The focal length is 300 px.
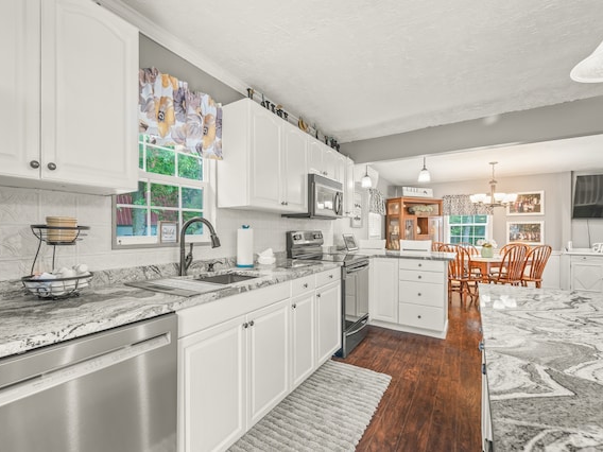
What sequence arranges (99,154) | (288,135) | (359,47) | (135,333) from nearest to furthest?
(135,333)
(99,154)
(359,47)
(288,135)

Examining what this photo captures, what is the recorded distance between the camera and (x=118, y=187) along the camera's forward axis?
4.46 ft

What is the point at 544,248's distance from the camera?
15.6 ft

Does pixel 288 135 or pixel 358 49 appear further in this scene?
pixel 288 135

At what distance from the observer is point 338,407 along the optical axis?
2.03m

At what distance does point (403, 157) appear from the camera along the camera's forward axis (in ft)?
12.5

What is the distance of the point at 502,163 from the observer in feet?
17.8

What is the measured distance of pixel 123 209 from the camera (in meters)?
1.72

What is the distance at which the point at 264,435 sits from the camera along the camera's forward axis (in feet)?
5.71

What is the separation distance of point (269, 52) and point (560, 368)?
228cm

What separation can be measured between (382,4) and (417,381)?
8.57 ft

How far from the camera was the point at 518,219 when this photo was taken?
651 cm

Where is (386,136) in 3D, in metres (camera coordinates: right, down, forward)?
(1.08, -1.14, 3.91)

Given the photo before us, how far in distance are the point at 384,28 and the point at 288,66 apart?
756 mm

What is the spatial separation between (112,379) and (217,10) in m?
1.91

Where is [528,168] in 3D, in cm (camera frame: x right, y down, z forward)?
(417, -107, 579)

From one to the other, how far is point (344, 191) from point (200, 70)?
7.39 feet

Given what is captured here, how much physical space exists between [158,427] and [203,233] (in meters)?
1.29

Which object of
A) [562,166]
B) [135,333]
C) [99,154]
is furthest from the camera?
[562,166]

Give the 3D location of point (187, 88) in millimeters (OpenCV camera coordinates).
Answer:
(-762, -914, 1990)

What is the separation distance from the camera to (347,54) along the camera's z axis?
7.21 ft

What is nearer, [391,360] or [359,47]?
[359,47]

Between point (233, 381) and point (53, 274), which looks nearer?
point (53, 274)
